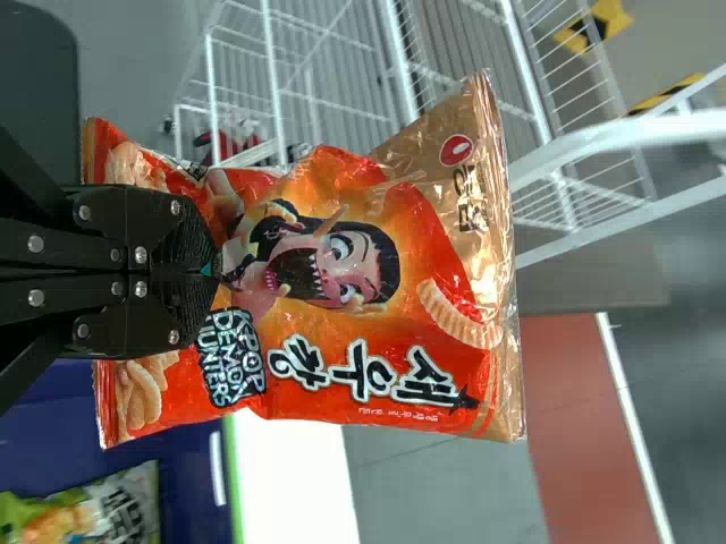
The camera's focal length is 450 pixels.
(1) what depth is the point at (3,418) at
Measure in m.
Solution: 0.390 m
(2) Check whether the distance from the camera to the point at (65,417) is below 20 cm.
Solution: no
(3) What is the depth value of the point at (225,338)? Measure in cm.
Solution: 17.8 cm
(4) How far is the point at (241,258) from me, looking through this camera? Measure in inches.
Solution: 6.9 in
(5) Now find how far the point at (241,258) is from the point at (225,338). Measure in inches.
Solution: 1.3 in
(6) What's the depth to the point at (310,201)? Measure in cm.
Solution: 17.5 cm
